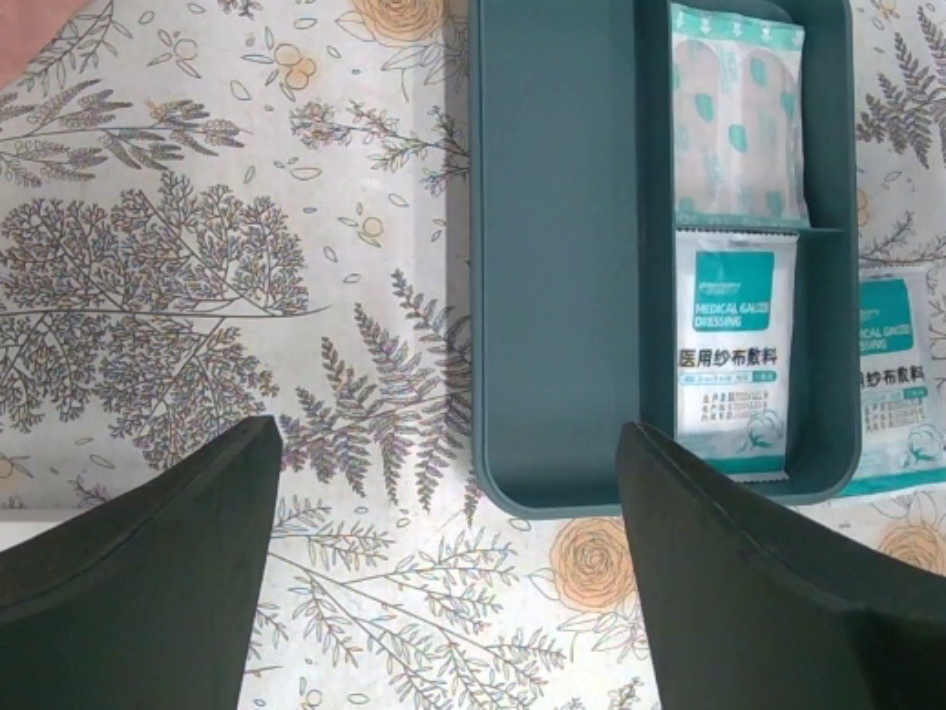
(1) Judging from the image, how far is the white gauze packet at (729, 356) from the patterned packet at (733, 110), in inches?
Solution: 4.0 inches.
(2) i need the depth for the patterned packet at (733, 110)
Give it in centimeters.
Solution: 32.2 centimeters.
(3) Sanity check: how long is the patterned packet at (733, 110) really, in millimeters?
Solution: 89 millimeters.
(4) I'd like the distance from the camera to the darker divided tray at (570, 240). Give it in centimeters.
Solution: 31.5 centimeters.
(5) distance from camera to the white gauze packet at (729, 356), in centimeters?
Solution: 31.6 centimeters.
